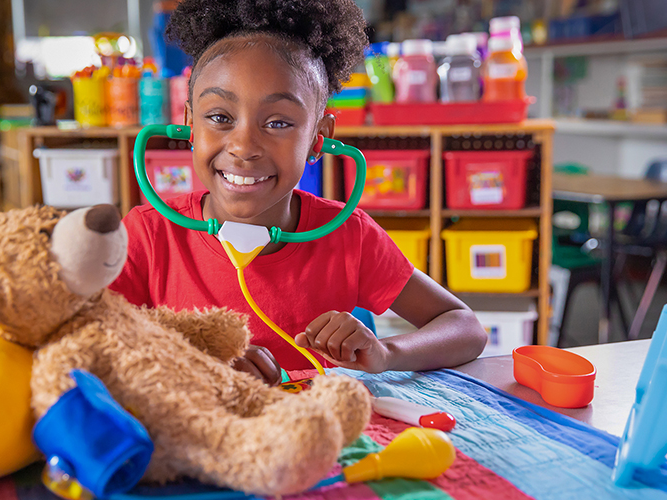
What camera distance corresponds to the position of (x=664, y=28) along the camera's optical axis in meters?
3.78

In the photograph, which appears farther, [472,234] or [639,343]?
[472,234]

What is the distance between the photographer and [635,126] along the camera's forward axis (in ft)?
12.9

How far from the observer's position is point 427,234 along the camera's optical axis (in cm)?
222

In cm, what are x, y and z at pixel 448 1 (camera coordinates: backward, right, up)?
(-552, 96, 207)

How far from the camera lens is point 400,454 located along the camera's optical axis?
1.76 feet

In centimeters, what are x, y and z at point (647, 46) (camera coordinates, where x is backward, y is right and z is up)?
(-389, 183, 118)

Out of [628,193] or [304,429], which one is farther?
[628,193]

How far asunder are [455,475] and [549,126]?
1749 mm

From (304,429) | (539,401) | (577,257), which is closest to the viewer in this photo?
(304,429)

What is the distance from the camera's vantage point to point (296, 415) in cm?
44

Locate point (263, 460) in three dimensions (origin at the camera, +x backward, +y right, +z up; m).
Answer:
(-0.43, -0.05, -0.14)

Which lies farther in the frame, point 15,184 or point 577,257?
point 15,184

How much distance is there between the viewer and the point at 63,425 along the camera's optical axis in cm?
45

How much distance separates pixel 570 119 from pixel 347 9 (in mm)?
4034

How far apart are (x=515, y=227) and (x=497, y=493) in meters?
1.77

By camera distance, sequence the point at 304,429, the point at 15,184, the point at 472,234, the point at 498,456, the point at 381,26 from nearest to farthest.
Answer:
the point at 304,429, the point at 498,456, the point at 472,234, the point at 15,184, the point at 381,26

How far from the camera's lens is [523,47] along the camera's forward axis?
466cm

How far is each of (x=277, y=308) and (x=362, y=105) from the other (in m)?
1.42

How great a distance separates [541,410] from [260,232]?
35cm

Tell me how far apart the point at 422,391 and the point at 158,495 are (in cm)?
36

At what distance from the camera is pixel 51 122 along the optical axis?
7.71 ft

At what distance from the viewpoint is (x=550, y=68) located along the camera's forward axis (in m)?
4.68
